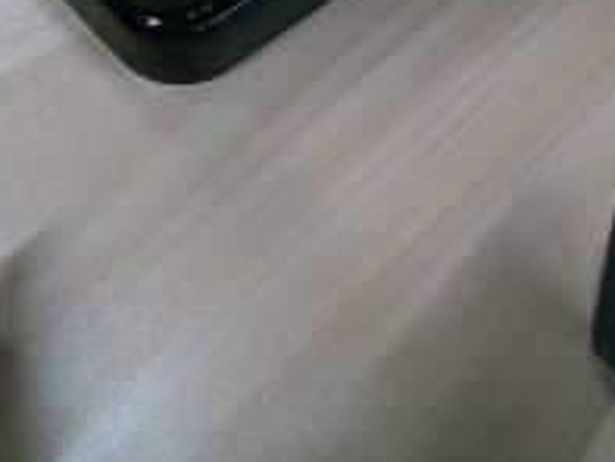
Guess how far the surface at column 494, row 291 is from the lens. Answer in inches. A rough figure will do. Number only.
Answer: 4
If I'm looking through this camera, how far away is the surface at column 92, row 248 (inches)? A rough figure will do. Number only.
Answer: 4
Is the surface at column 501, row 104 set back farther from the camera than the surface at column 135, row 310? Yes or no?
Answer: yes
